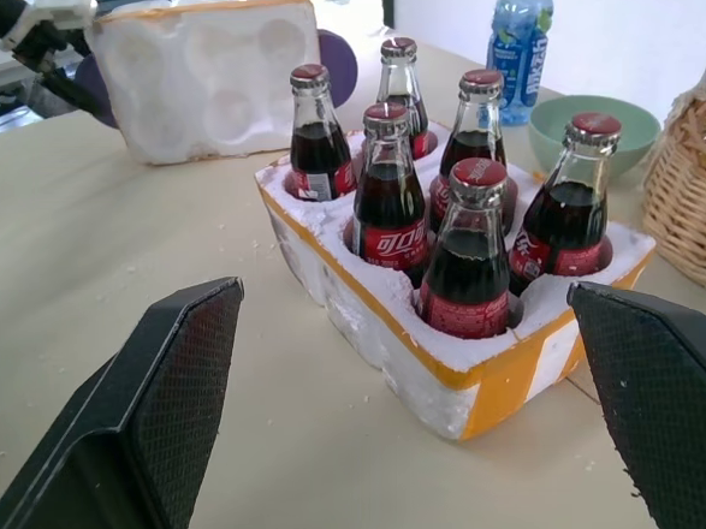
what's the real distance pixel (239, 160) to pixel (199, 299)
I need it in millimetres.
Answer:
564
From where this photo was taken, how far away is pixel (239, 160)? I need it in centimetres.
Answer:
61.4
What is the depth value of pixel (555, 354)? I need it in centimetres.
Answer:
29.0
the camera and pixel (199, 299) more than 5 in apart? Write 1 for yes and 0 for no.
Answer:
0
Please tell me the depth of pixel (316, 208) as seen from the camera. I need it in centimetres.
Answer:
34.7
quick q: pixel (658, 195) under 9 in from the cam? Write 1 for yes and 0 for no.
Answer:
0
